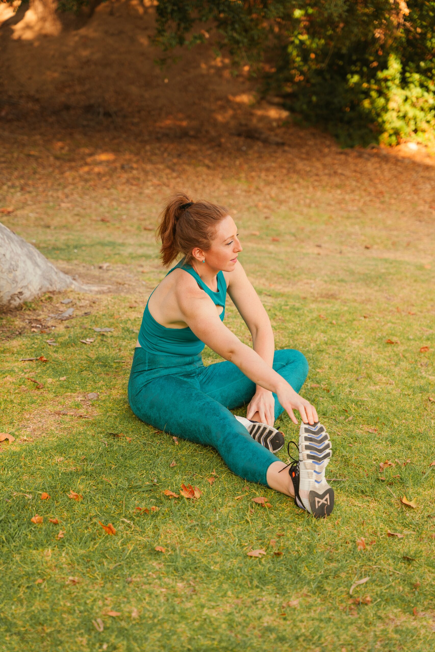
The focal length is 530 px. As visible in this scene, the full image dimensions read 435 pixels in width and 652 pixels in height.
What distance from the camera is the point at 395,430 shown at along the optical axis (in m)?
3.76

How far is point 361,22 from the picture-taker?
40.7ft

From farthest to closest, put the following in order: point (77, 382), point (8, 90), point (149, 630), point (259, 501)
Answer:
point (8, 90) > point (77, 382) > point (259, 501) > point (149, 630)

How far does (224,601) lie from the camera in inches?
88.4

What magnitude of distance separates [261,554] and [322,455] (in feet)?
1.81

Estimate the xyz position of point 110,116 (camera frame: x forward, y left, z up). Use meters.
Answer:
(16.94, 3.40, 6.66)

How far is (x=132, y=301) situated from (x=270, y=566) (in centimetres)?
399

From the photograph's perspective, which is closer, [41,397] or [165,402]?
[165,402]

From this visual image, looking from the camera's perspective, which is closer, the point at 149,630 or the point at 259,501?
the point at 149,630

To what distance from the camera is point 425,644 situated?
2096 mm

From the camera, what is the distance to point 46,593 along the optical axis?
7.36 feet

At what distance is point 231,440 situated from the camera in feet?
9.85

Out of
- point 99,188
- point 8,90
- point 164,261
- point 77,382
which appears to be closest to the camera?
point 164,261

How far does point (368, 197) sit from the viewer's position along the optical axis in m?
13.5

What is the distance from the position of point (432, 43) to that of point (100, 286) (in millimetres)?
13458

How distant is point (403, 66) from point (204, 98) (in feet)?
20.5

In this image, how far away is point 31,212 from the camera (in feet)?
34.1

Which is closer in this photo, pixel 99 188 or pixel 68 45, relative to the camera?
pixel 99 188

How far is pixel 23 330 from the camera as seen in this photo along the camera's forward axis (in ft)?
16.7

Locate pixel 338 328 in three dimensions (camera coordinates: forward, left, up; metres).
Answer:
(5.70, -1.30, -0.03)

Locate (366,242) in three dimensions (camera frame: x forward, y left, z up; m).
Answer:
(10.34, -2.88, 1.61)

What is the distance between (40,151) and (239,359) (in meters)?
12.9

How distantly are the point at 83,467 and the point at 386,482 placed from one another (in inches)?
70.1
